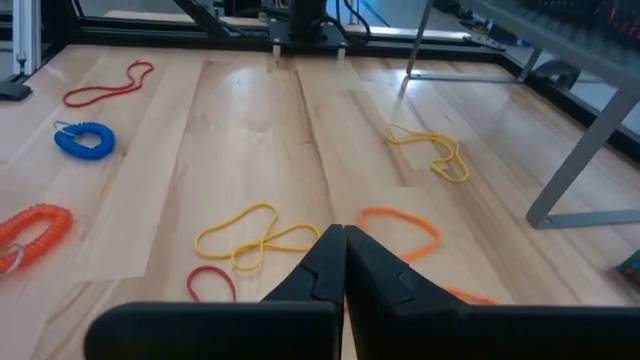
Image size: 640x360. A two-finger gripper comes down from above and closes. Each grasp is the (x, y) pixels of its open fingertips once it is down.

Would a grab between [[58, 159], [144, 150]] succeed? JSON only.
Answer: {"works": false, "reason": "slips"}

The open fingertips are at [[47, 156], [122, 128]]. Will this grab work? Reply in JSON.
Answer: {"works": true}

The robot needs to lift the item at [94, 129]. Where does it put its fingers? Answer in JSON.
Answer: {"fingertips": [[61, 161], [110, 125]]}

